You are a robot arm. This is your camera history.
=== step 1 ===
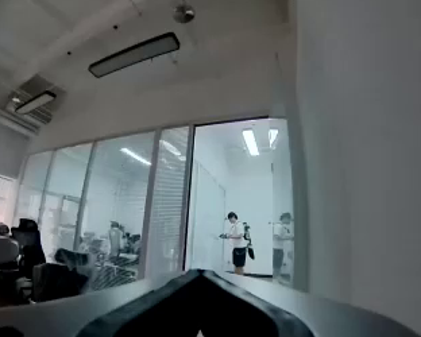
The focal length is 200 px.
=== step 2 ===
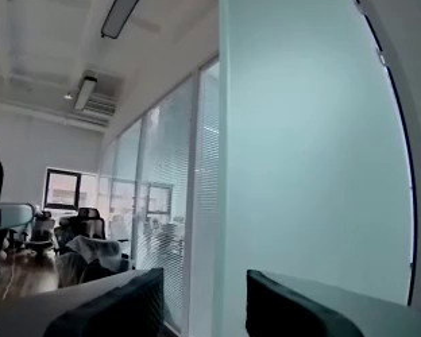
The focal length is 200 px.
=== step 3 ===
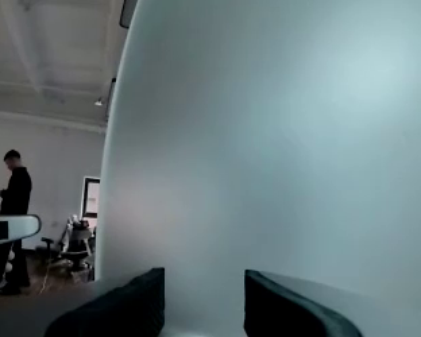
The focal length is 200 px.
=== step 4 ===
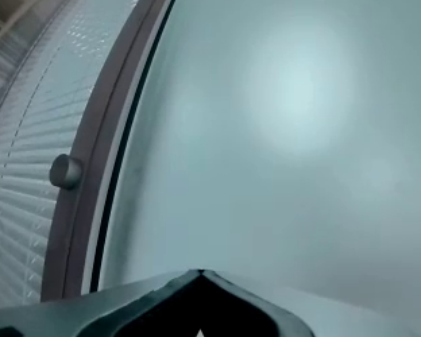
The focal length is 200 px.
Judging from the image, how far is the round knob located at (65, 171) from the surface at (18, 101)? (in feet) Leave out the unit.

1.2

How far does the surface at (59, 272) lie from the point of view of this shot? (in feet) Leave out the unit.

0.4

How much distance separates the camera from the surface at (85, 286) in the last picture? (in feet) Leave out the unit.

0.4

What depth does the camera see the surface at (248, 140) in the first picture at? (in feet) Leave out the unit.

12.9

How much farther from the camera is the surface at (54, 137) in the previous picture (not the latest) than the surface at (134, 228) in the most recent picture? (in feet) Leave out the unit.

12.0

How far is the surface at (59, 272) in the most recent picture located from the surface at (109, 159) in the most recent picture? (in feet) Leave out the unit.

0.4

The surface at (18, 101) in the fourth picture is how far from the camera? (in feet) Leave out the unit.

1.1

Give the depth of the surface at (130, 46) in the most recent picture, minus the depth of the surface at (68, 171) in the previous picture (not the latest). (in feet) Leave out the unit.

-12.2

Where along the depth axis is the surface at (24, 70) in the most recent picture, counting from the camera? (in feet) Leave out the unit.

1.2

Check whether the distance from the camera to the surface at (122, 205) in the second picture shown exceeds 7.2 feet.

Yep.

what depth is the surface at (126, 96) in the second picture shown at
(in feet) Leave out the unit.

11.5

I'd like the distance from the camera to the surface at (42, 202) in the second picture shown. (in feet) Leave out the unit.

12.0

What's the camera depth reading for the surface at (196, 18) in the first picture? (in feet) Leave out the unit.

7.7

